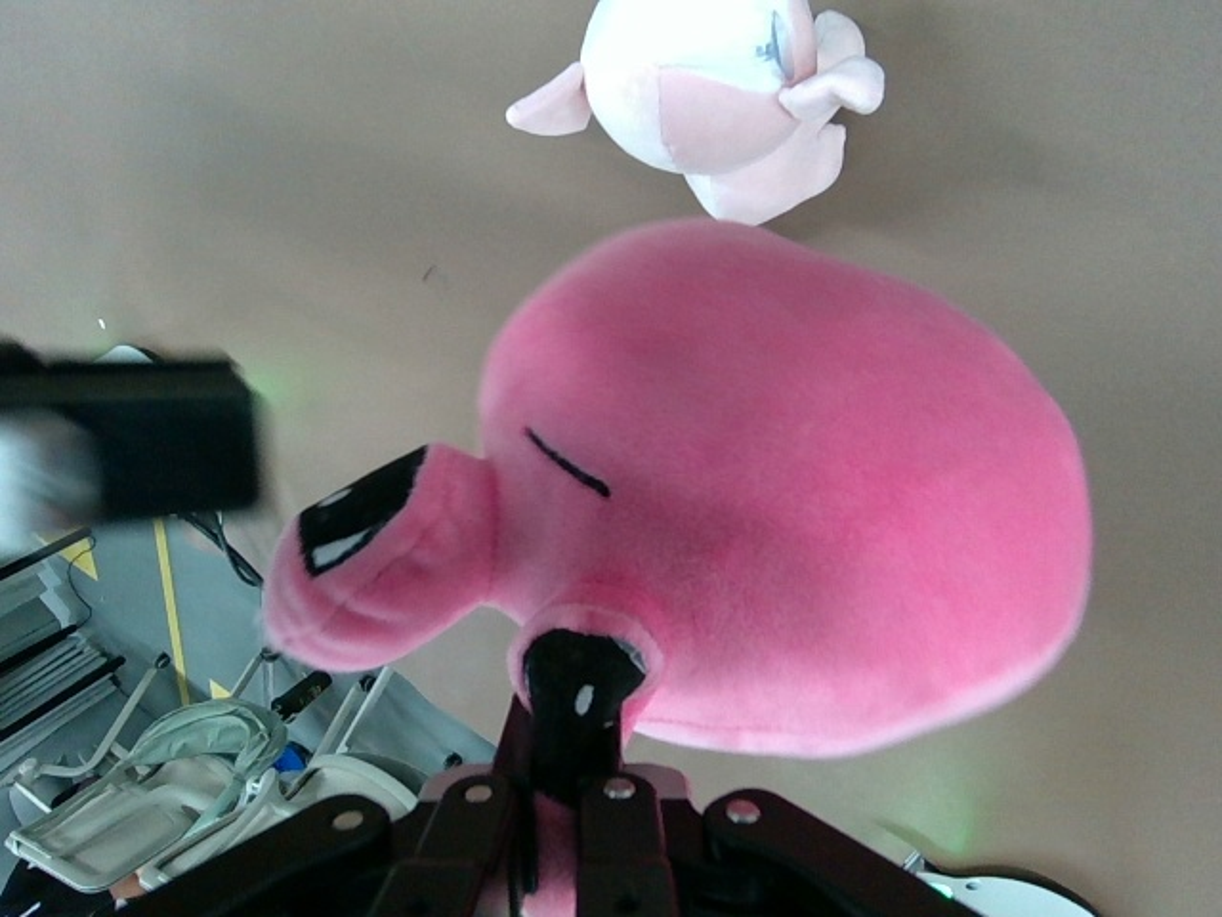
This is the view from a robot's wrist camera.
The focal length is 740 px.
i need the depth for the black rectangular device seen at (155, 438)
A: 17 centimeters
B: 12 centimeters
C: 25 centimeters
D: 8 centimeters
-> A
